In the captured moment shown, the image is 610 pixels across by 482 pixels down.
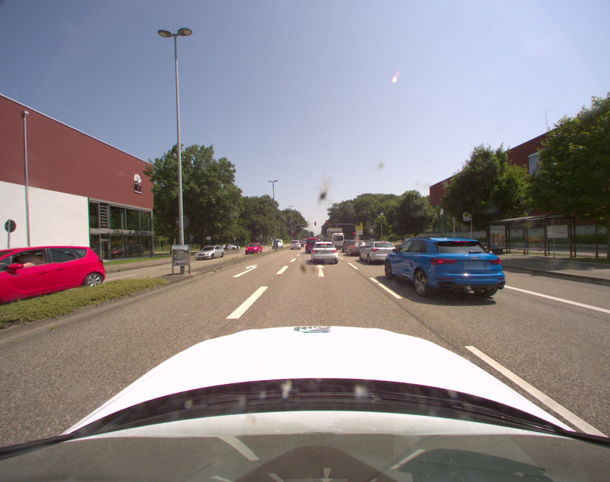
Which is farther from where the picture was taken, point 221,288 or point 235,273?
point 235,273

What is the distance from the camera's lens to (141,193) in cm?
3372

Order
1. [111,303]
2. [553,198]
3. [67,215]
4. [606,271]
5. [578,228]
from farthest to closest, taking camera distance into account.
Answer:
[67,215]
[578,228]
[553,198]
[606,271]
[111,303]

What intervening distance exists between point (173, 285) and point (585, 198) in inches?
716

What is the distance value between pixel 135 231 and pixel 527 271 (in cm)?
4065

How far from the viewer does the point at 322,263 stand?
1456cm

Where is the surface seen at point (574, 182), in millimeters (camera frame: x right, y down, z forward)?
(12749, -2729, 10987)

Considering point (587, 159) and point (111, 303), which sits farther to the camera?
point (587, 159)

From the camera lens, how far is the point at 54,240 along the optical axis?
22195 millimetres

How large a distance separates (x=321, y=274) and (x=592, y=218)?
14.3m

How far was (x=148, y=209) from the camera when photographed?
34830mm

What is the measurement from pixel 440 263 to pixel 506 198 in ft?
51.7

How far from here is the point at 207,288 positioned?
7.43 metres

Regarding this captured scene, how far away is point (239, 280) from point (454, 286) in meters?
7.04

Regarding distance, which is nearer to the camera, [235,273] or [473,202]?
[235,273]

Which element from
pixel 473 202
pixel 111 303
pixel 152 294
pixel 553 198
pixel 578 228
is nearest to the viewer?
pixel 111 303

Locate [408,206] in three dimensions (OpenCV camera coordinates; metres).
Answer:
(14.40, -4.73, 33.03)

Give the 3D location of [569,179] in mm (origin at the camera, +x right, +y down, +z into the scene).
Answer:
(12871, -2937, 11291)

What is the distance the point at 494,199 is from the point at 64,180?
39100 mm

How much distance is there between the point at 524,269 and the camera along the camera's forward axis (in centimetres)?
1018

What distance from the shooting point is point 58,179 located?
22.7 metres

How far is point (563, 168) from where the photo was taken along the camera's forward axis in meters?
11.4

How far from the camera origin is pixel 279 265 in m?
14.1
